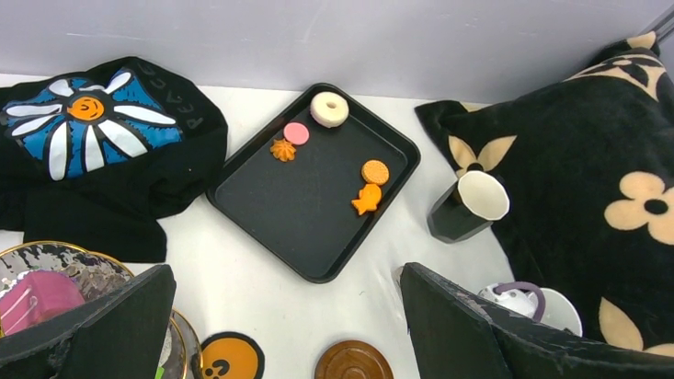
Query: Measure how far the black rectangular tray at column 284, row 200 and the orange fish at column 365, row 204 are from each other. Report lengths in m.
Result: My estimate is 0.133 metres.
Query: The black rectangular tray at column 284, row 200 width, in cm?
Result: 24.0 centimetres or so.
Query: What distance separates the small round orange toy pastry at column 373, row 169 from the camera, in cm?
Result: Estimated at 68.4 centimetres.
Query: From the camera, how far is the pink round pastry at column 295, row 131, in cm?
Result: It's about 68.8 centimetres away.
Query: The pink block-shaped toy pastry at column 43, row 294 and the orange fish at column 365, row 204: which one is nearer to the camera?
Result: The nearer one is the pink block-shaped toy pastry.
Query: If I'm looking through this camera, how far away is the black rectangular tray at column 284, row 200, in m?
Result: The black rectangular tray at column 284, row 200 sits about 0.630 metres away.
